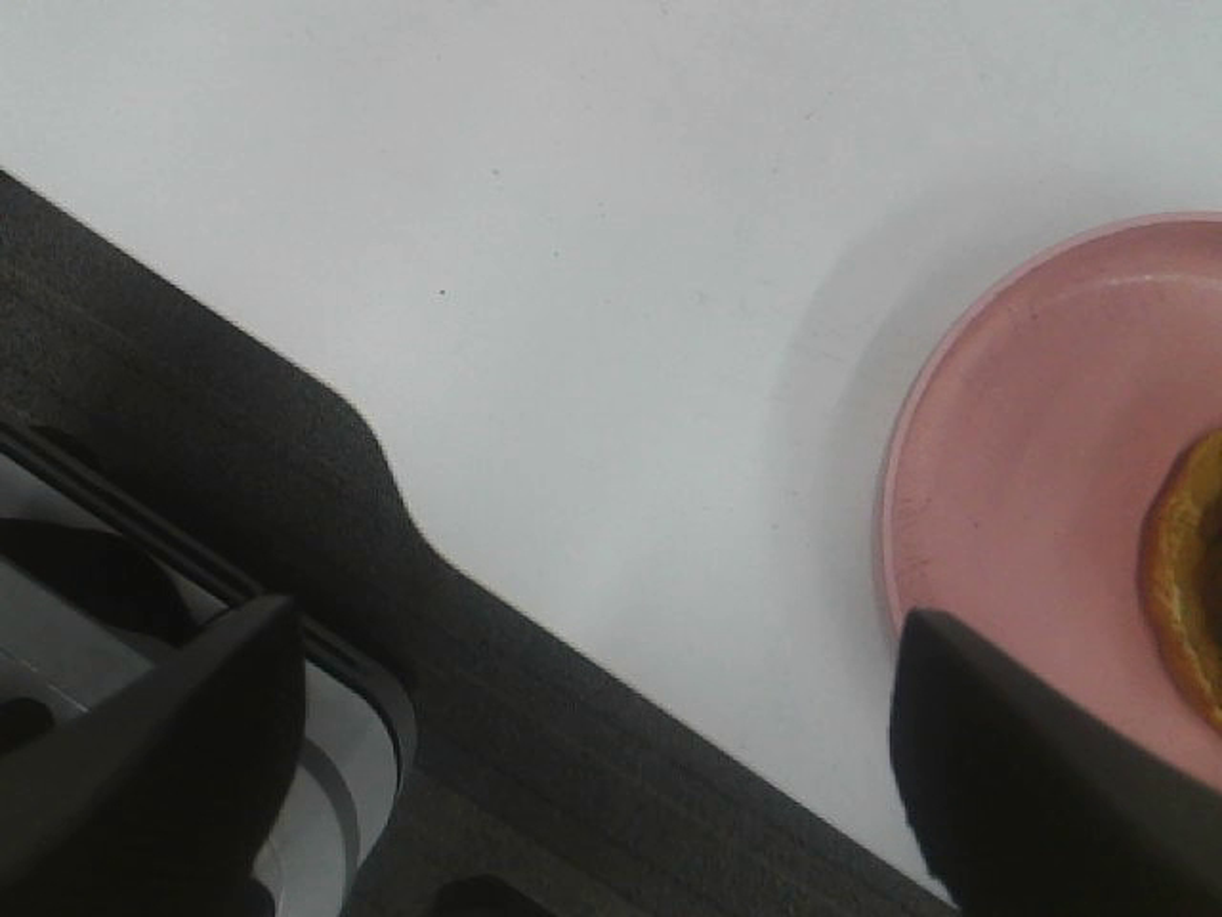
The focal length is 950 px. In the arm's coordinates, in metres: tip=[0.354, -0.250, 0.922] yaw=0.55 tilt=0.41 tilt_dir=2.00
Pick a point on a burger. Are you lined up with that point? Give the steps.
Burger: pixel (1188, 574)
Going straight down, the gripper lands at: (566, 547)
Gap right in the picture ~ 0.183 m
Gap up in the picture ~ -0.004 m
Picture right, in the arm's axes = (cos(yaw), sin(yaw)) = (cos(0.55), sin(0.55)) = (0.853, 0.523)
Picture up, in the arm's axes = (-sin(yaw), cos(yaw)) = (-0.523, 0.853)
Move = gap right * picture right + gap up * picture up = 0.183 * (0.853, 0.523) + (-0.004) * (-0.523, 0.853) = (0.158, 0.092) m
Goal = tip + move = (0.354, -0.250) + (0.158, 0.092) = (0.512, -0.158) m
Distance to move = sqrt(0.158**2 + 0.092**2) = 0.183 m
Lined up (within 0.02 m)? 0.183 >= 0.02, so no
